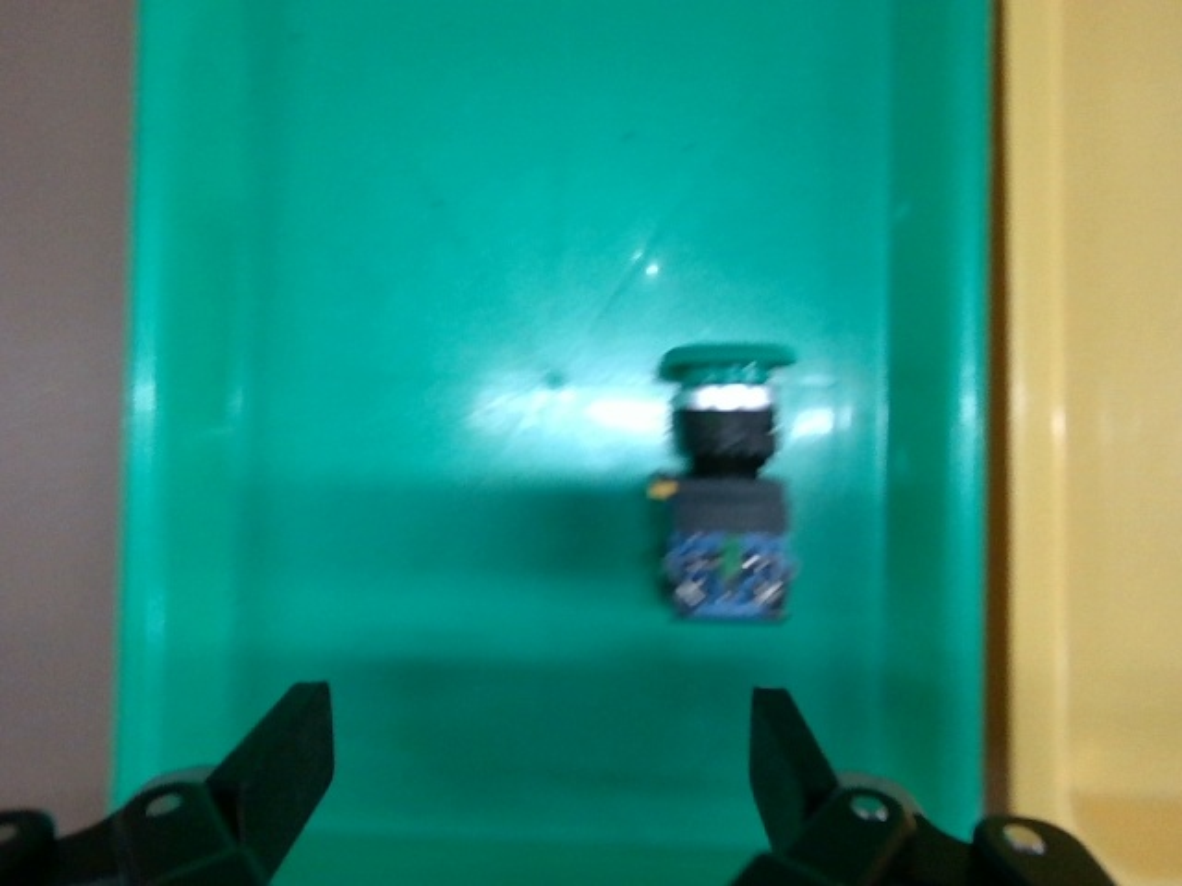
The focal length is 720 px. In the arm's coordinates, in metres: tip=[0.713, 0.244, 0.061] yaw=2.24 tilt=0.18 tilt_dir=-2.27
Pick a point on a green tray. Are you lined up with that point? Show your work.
Green tray: pixel (436, 226)
Where the gripper would land: (568, 644)
Offset right in the picture ≈ -0.041 m
Offset up in the picture ≈ 0.137 m
Picture right, in the arm's axes = (cos(yaw), sin(yaw)) = (cos(2.24), sin(2.24)) = (-0.620, 0.784)
Picture up, in the arm's axes = (-sin(yaw), cos(yaw)) = (-0.784, -0.620)
Move = offset right × picture right + offset up × picture up = -0.041 × (-0.620, 0.784) + 0.137 × (-0.784, -0.620) = (-0.082, -0.117) m
Target = tip + move = (0.713, 0.244) + (-0.082, -0.117) = (0.631, 0.127) m
Distance to move = √((-0.082)² + (-0.117)²) = 0.143 m
Lined up (within 0.02 m)? 0.143 ≥ 0.02, so no
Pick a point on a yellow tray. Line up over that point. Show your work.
Yellow tray: pixel (1094, 65)
Where the gripper would land: (568, 644)
Offset right in the picture ≈ 0.171 m
Offset up in the picture ≈ 0.182 m
Picture right, in the arm's axes = (cos(yaw), sin(yaw)) = (cos(2.24), sin(2.24)) = (-0.620, 0.784)
Picture up, in the arm's axes = (-sin(yaw), cos(yaw)) = (-0.784, -0.620)
Move = offset right × picture right + offset up × picture up = 0.171 × (-0.620, 0.784) + 0.182 × (-0.784, -0.620) = (-0.249, 0.021) m
Target = tip + move = (0.713, 0.244) + (-0.249, 0.021) = (0.464, 0.265) m
Distance to move = √((-0.249)² + 0.021²) = 0.250 m
Lined up already (within 0.02 m)? 0.250 ≥ 0.02, so no
